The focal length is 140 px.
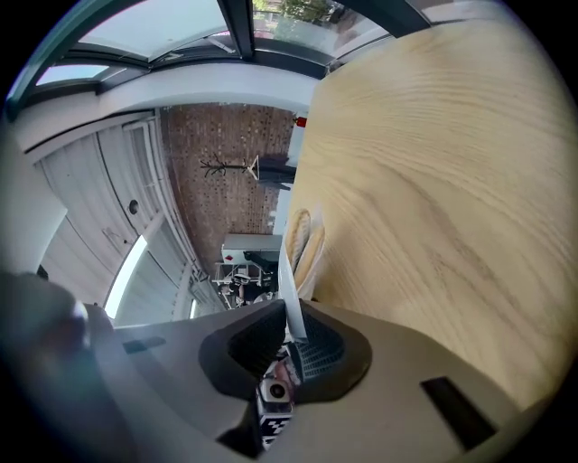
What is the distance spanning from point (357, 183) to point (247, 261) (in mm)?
3194

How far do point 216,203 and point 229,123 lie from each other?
1550 mm

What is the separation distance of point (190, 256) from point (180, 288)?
95.8 centimetres

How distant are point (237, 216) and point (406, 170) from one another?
122.82 inches

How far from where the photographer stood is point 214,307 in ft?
15.876

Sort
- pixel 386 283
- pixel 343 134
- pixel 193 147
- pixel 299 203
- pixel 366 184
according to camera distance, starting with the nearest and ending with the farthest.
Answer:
1. pixel 386 283
2. pixel 366 184
3. pixel 343 134
4. pixel 299 203
5. pixel 193 147

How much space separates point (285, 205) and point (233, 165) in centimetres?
133.3

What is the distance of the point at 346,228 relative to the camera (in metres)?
0.177

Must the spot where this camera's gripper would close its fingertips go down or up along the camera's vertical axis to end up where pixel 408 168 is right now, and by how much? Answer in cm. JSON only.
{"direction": "up", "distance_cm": 10.9}

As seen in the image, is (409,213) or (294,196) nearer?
(409,213)

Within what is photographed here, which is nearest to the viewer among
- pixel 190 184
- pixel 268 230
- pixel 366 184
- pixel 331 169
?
pixel 366 184

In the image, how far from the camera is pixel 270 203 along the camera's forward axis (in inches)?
111.92

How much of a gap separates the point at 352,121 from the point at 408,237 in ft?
0.559

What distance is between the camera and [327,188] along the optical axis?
0.227m

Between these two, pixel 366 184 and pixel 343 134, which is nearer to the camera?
pixel 366 184

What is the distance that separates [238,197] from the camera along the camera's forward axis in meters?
2.612

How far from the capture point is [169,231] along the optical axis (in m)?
2.622

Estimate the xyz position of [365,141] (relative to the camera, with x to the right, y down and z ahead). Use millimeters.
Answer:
(91, -111, 135)

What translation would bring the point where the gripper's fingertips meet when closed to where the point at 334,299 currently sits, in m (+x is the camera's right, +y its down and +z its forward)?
(0.076, 0.051, 0.089)

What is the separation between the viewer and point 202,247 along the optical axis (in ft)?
11.017

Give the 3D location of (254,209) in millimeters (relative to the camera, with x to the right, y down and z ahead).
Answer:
(-776, -516, 2864)

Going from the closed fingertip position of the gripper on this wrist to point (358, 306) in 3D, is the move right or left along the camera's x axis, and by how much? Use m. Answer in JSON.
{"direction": "right", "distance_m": 0.091}

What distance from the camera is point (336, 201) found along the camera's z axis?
0.200 meters

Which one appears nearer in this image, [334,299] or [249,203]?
[334,299]

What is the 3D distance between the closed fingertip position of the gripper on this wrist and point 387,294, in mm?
102

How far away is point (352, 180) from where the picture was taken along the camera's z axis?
0.163 meters

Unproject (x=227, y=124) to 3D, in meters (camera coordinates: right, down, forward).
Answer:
(-0.973, -1.682, 1.667)
